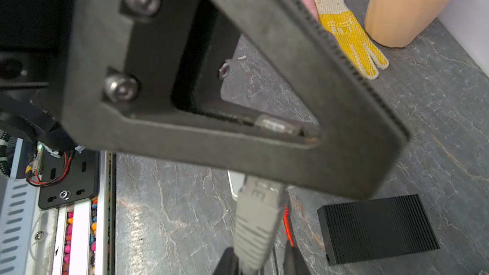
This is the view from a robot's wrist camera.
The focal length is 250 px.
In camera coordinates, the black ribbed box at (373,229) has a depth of 33 cm.
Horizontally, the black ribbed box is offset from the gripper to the right.
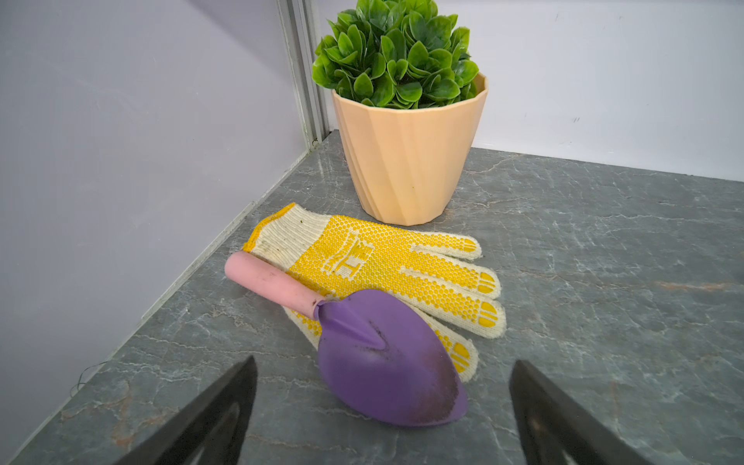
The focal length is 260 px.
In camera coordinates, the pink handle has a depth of 21 cm.
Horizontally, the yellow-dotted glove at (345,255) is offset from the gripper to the left.
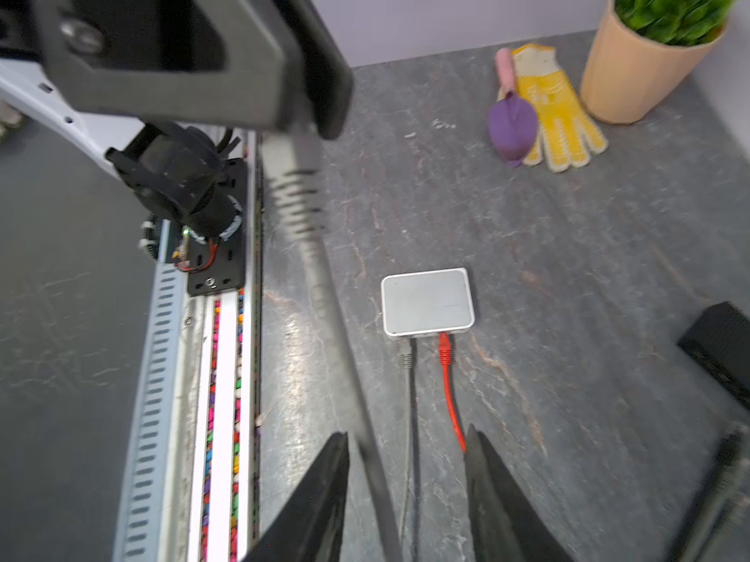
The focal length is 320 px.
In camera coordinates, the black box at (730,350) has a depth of 33 cm.
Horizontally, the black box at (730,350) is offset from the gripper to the right.
